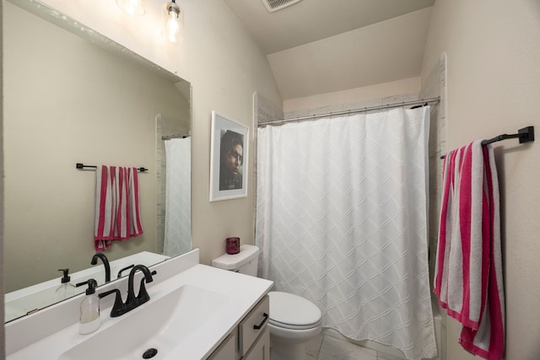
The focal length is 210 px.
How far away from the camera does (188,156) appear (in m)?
1.26

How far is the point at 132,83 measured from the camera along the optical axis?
98cm

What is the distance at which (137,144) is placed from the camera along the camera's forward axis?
990 millimetres

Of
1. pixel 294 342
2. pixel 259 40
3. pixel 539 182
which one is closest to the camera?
pixel 539 182

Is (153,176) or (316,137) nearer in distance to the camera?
(153,176)

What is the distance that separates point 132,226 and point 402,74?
259 cm

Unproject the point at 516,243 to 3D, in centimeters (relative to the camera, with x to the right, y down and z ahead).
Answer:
(86, 22, 73)

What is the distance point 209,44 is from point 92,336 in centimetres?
163

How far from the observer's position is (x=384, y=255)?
4.95 ft

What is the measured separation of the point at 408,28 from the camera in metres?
1.75

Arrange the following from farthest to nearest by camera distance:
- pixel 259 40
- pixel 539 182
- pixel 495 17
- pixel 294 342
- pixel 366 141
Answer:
pixel 259 40 → pixel 366 141 → pixel 294 342 → pixel 495 17 → pixel 539 182

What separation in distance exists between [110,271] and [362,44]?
2.48 metres

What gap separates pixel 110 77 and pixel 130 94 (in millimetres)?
93

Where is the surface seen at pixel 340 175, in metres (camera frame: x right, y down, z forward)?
(0.56, -0.03, 1.66)

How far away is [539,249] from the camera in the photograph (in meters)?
0.64

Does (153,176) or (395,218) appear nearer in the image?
(153,176)

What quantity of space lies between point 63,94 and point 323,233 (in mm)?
1681

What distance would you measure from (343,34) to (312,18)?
369mm

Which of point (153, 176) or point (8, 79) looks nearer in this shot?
point (8, 79)

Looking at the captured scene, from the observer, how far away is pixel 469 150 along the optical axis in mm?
877

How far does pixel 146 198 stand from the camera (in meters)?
1.04

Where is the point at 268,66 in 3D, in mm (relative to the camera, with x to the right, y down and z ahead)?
(-14, -1222, 2254)

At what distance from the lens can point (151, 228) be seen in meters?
1.05
